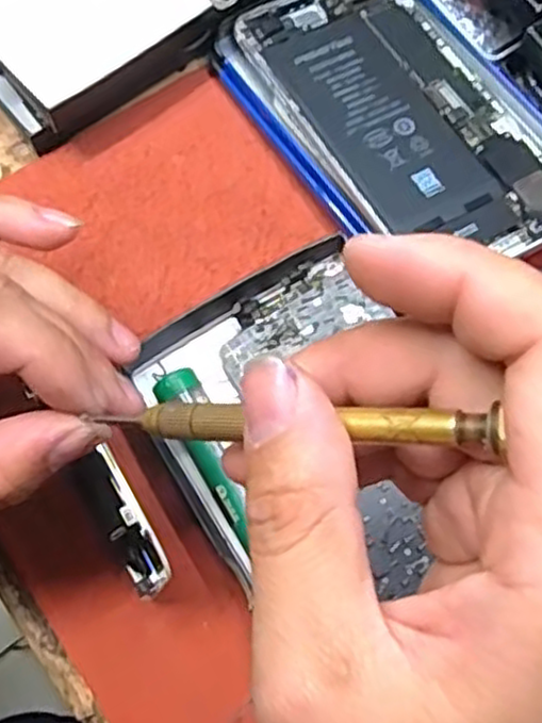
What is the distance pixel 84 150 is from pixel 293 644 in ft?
0.809

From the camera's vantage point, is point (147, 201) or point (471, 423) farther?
point (147, 201)

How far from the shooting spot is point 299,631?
0.463 ft

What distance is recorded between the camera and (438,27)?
0.334 m

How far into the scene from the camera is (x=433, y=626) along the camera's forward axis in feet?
0.466

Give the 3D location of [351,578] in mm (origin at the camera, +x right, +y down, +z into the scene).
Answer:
(15, 41, 146)

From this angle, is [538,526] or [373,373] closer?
[538,526]

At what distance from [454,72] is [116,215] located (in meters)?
0.152

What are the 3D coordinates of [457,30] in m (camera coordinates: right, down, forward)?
(0.081, -0.144, 0.338)

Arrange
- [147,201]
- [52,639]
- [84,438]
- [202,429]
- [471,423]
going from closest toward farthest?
[471,423]
[202,429]
[84,438]
[52,639]
[147,201]

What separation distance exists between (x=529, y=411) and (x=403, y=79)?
231 mm

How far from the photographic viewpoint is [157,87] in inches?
13.41

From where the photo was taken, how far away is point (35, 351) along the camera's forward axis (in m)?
0.190

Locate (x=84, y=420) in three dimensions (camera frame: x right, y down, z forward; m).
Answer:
(-0.048, 0.015, 0.202)

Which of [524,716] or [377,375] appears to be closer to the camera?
[524,716]

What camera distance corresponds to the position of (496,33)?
337 millimetres

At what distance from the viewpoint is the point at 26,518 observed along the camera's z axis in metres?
0.284

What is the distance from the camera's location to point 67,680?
27.5 centimetres

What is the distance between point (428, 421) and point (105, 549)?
0.552 ft

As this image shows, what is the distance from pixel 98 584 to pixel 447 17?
0.905 ft

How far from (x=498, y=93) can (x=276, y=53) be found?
0.095 meters

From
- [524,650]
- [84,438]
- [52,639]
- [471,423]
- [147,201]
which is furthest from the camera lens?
[147,201]

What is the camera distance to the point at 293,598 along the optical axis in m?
0.143
